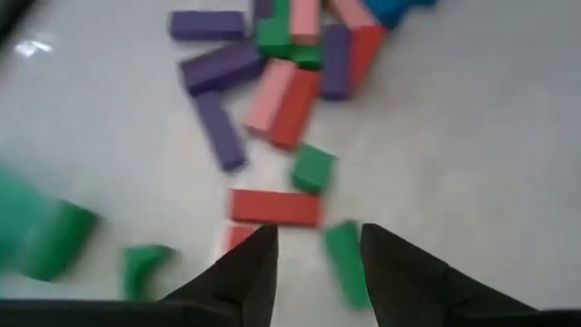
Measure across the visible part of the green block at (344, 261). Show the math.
Real span ≈ 6.0 cm
Edge pixels: (339, 223), (351, 308)
Apparent span = √((351 − 339)² + (308 − 223)²) = 86 px
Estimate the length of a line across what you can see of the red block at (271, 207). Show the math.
Real span ≈ 7.5 cm
Edge pixels: (229, 204), (322, 211)
Apparent span = √((322 − 229)² + (211 − 204)²) = 93 px
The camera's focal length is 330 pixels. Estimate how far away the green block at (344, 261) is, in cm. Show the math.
Depth = focal length × real span / apparent span = 330 × 6.0 / 86 = 23.0 cm
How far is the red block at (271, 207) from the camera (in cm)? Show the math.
Depth = focal length × real span / apparent span = 330 × 7.5 / 93 = 26.6 cm
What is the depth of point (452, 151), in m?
0.283
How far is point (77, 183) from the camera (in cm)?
29.4
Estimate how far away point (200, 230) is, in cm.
27.4
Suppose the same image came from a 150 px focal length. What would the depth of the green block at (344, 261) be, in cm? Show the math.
Depth = focal length × real span / apparent span = 150 × 6.0 / 86 = 10.5 cm
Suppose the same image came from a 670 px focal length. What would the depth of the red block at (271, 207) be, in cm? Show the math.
Depth = focal length × real span / apparent span = 670 × 7.5 / 93 = 54.0 cm
